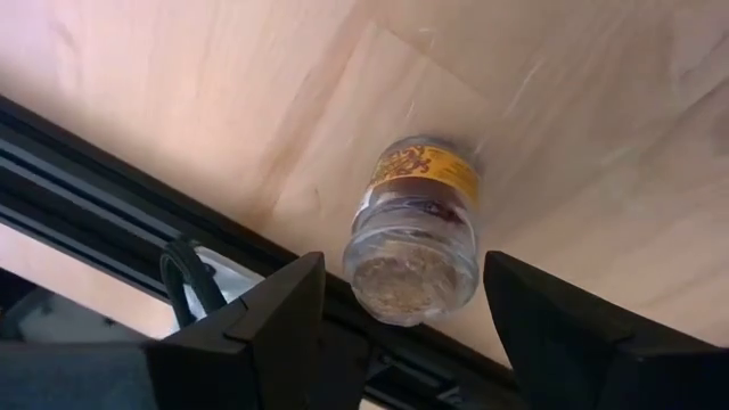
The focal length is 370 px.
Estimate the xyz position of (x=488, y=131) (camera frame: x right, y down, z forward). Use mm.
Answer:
(41, -26, 125)

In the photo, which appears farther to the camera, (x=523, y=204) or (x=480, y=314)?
(x=480, y=314)

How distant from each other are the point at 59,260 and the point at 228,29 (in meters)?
0.200

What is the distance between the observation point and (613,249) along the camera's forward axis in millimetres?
143

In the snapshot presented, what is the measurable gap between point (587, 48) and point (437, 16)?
1.69 inches

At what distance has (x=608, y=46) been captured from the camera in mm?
101

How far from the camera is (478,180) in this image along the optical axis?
137mm

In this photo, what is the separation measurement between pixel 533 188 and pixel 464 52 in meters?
0.056

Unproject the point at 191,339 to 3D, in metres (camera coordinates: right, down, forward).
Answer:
(-0.029, 0.022, 0.061)

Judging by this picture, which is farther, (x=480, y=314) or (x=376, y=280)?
(x=480, y=314)

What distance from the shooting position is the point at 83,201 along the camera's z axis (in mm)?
166

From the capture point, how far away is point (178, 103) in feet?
0.478

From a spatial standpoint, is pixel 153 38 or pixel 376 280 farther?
pixel 153 38

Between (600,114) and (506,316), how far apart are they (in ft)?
0.232

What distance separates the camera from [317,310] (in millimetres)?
98

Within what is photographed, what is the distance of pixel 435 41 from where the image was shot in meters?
0.111

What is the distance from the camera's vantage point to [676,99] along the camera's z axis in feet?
0.347

